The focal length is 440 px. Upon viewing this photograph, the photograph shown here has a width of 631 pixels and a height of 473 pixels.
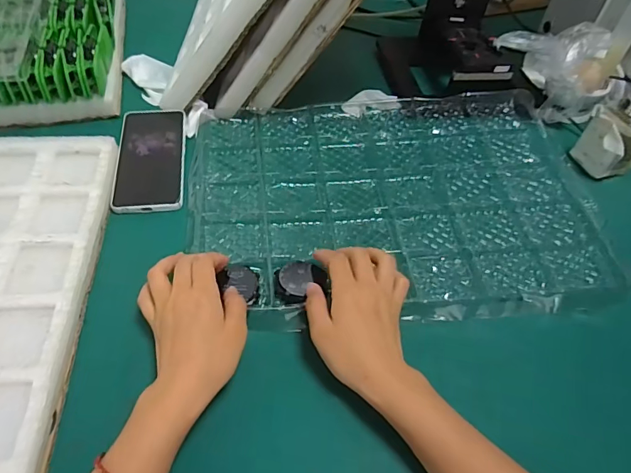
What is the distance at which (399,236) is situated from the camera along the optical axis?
19.30 inches

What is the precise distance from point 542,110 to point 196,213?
1.627 ft

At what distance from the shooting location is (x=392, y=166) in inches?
21.73

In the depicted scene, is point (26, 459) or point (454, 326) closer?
point (26, 459)

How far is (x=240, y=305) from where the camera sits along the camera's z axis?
0.376 meters

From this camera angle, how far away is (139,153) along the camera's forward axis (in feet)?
1.712

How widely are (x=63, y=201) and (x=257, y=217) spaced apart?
0.206m

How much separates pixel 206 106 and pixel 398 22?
0.419 meters

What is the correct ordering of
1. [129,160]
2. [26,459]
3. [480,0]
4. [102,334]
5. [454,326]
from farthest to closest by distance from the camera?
[480,0] → [129,160] → [454,326] → [102,334] → [26,459]

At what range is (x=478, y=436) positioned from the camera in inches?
12.79

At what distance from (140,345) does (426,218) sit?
330mm

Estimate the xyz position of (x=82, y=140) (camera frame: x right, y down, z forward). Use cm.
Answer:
(-27.5, -11.3, 50.4)

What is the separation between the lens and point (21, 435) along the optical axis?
30.5cm

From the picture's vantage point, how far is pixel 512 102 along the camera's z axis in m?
0.613

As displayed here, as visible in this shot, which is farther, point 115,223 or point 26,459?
point 115,223

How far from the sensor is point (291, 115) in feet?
1.929

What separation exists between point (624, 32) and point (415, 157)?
302mm

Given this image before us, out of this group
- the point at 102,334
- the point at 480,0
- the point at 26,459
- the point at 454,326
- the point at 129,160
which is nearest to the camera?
the point at 26,459

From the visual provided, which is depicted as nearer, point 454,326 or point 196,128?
point 454,326

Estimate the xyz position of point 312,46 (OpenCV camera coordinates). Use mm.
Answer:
(-5, -224, 526)

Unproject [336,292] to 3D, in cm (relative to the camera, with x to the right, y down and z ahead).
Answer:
(1.7, 4.8, 37.8)

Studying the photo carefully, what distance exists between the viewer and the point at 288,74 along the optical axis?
1.813ft

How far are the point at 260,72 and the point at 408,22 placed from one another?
38.4cm
